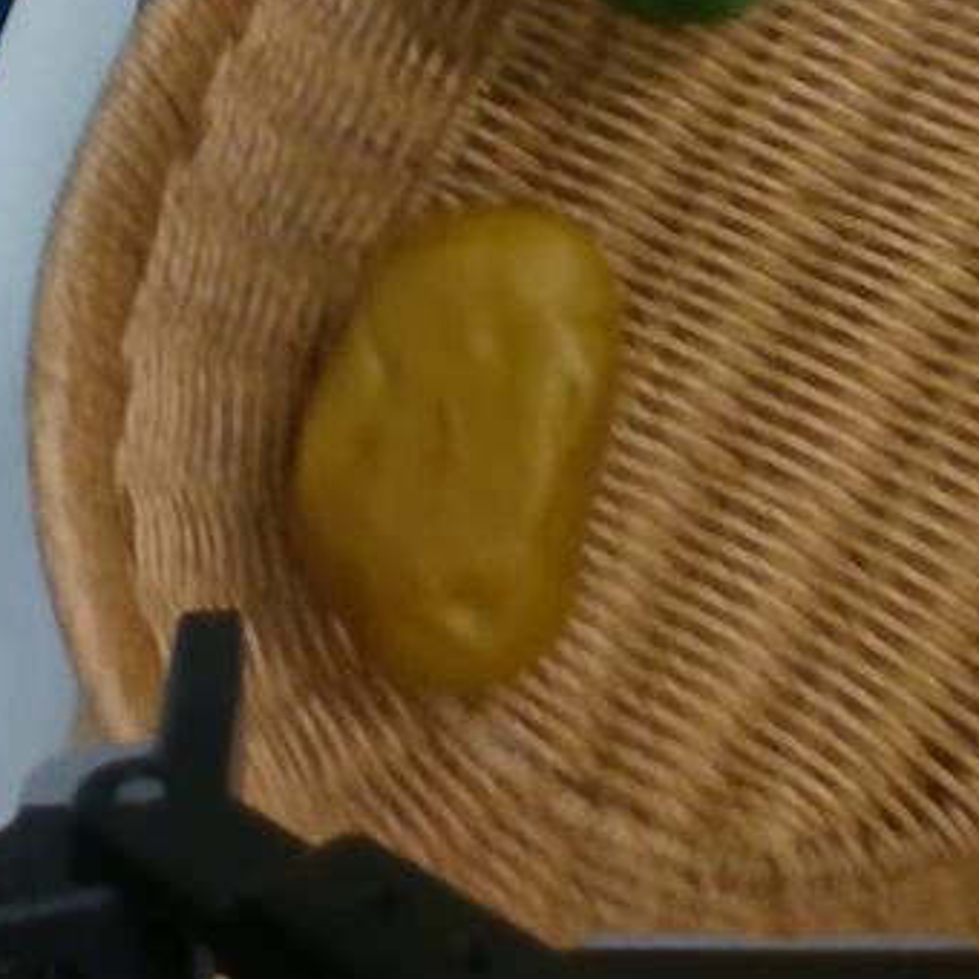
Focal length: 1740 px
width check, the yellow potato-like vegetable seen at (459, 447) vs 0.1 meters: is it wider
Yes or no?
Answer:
No
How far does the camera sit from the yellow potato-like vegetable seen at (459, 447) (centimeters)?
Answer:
I'd estimate 31.9 centimeters.
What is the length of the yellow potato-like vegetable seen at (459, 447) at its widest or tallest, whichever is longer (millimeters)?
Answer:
Around 93 millimeters long.
